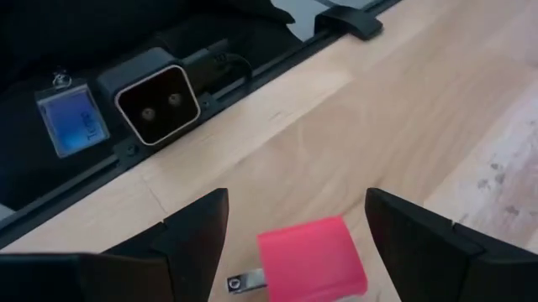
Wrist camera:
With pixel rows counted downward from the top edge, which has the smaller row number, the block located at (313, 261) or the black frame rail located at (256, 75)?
the black frame rail
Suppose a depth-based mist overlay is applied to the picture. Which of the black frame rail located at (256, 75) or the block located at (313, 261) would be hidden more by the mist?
the black frame rail
